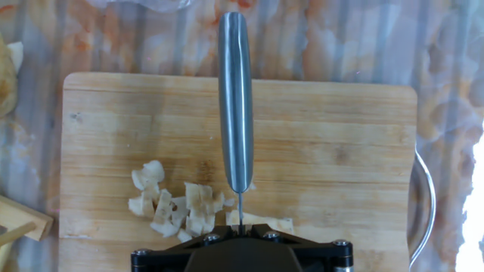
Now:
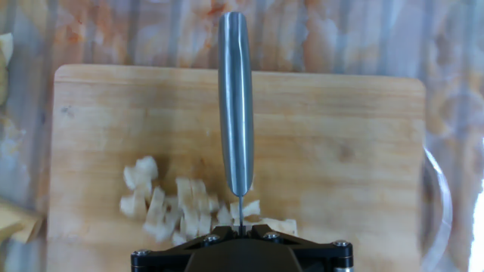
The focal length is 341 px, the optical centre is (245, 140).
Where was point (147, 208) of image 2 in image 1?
[154, 208]
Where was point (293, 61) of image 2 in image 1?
[292, 70]
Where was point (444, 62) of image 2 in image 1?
[435, 70]
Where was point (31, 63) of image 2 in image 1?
[40, 70]
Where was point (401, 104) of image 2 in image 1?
[393, 111]
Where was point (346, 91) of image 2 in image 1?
[342, 98]
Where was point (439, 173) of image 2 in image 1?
[427, 174]
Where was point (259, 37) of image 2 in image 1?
[260, 46]
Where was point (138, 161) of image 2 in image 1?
[145, 165]
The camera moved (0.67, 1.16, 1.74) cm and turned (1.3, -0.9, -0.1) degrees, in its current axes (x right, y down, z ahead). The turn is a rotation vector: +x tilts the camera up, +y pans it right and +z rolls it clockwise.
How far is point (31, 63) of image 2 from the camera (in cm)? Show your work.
Same point in image 1: (40, 70)
Lens distortion: small
With the camera's turn undone = (40, 70) rotated by (-1.3, 0.9, 0.1) degrees = (48, 78)
Parallax in x = 48 - 31 = 17 px
Pixels from centre = 48 - 245 = -197 px
Depth = (focal length × move right - pixels from centre × move ahead) / parallax = (341 × 0.67 - (-197) × 1.74) / 17 = (228.47 - (-342.78)) / 17 = 571.25 / 17 = 33.6 cm
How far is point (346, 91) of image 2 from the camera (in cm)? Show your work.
Same point in image 1: (342, 98)
Lens distortion: small
With the camera's turn undone = (342, 98) rotated by (-1.3, 0.9, 0.1) degrees = (348, 106)
Parallax in y = 106 - 91 = 15 px
Pixels from centre = 106 - 140 = -34 px
Depth = (focal length × move down - pixels from centre × move ahead) / parallax = (341 × 1.16 - (-34) × 1.74) / 15 = (395.56 - (-59.16)) / 15 = 454.72 / 15 = 30.3 cm
